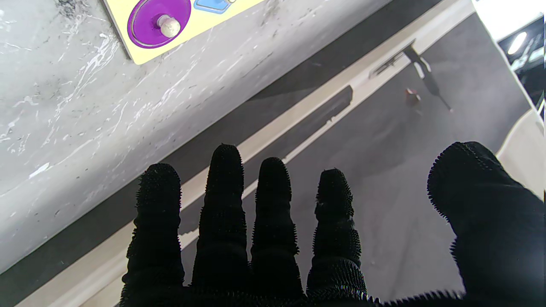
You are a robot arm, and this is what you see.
Input: What distance is the surface at (98, 82) from the camera at? Use a full sentence.
Output: Along the camera's viewing axis, the surface at (98, 82) is 17.7 centimetres out.
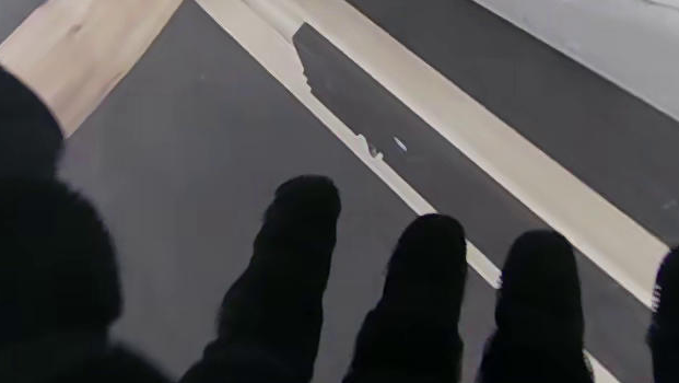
Input: What distance is the surface at (519, 23) from the camera at? Use a full sentence.
Output: Along the camera's viewing axis, the surface at (519, 23) is 47.5 centimetres out.
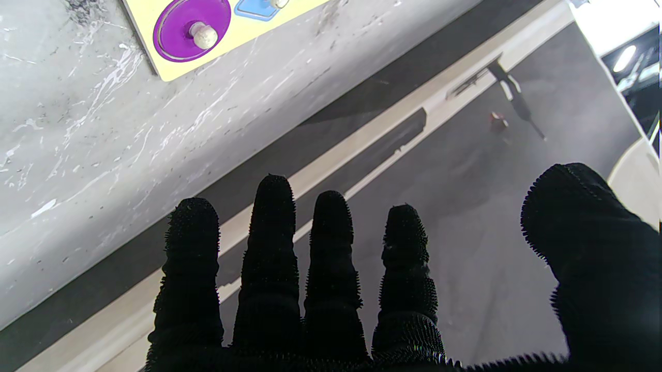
Input: What distance is the surface at (487, 124) from the camera at? Use a full sentence.
Output: Along the camera's viewing axis, the surface at (487, 124) is 70.3 centimetres out.
